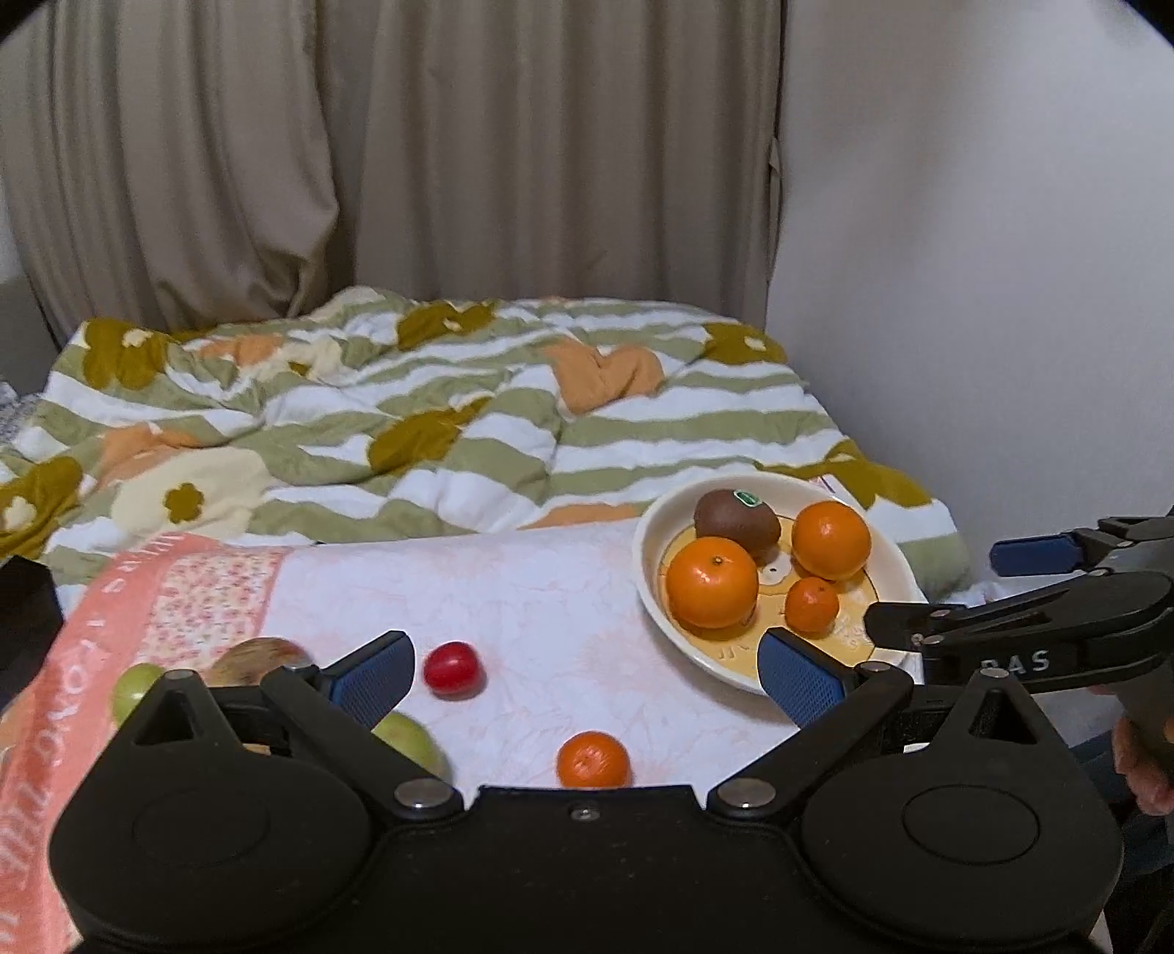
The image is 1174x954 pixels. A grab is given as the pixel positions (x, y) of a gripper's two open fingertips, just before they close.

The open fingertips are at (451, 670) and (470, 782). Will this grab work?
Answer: No

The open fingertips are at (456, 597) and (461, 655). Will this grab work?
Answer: No

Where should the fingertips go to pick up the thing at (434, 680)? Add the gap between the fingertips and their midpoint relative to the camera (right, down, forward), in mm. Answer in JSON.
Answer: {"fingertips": [[400, 694], [506, 658]], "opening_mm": 67, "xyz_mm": [-77, 96, 303]}

